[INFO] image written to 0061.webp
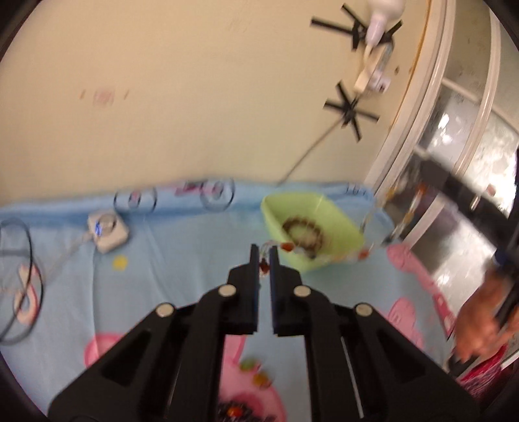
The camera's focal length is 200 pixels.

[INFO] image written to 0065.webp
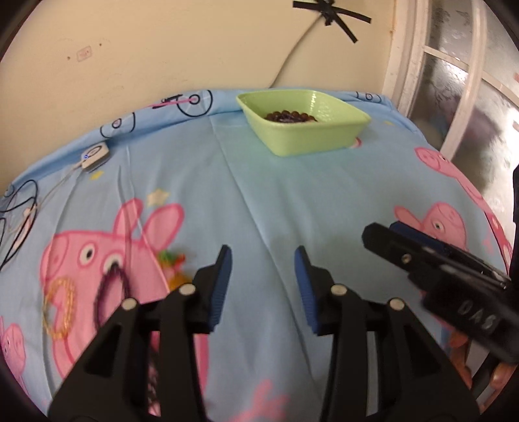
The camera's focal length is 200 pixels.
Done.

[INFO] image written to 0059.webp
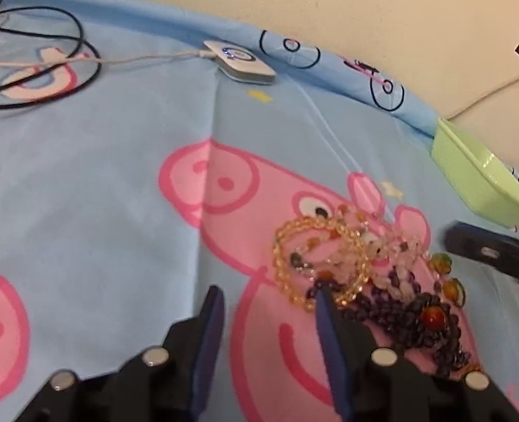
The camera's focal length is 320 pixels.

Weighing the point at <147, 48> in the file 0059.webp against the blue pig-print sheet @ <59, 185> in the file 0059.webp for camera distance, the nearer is the blue pig-print sheet @ <59, 185> in the file 0059.webp.
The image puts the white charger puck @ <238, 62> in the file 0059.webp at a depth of 0.322 m.
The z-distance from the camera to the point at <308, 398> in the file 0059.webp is 0.118 m.
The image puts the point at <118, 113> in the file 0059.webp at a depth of 0.202 m.
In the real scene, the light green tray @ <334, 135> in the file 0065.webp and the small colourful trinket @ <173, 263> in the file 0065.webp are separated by 0.235 m, point to point.
